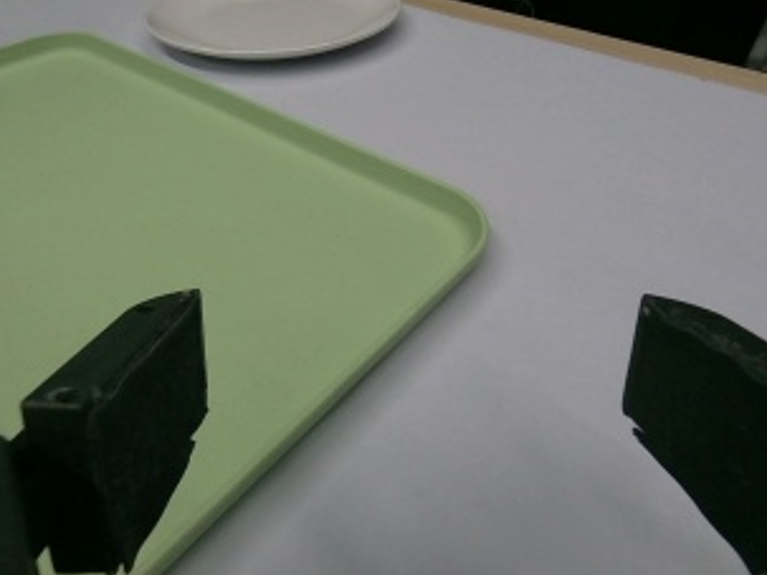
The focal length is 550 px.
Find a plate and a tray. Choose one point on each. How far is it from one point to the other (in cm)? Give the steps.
Plate: pixel (229, 16), depth ≈ 45.2 cm
Tray: pixel (62, 183), depth ≈ 28.8 cm
Difference across the image ≈ 17.3 cm
Depth difference = 45.2 - 28.8 = 16.4 cm
Straight-line distance = sqrt(difference across the image^2 + depth difference^2) = sqrt(17.3^2 + 16.4^2) = 23.8 cm
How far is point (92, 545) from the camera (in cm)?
6.5
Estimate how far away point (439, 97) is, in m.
0.355
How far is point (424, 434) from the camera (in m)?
0.189
